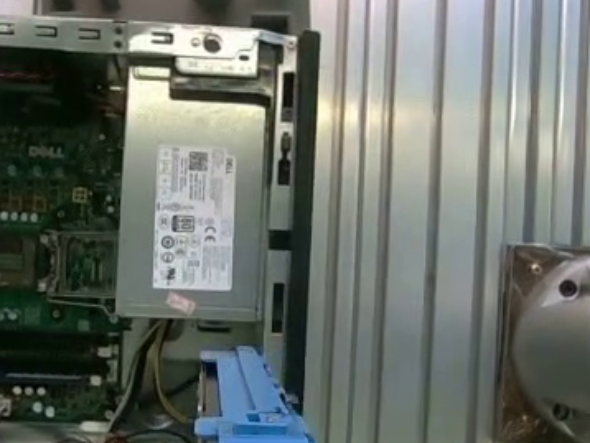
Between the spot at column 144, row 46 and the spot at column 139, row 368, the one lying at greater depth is the spot at column 139, row 368.
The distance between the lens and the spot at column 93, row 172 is 18.9 inches.
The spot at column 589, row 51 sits 22.5 inches from the camera.
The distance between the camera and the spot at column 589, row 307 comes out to 19.1 inches.
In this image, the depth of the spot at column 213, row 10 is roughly 20.2 inches.
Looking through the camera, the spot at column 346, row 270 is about 20.8 inches away.
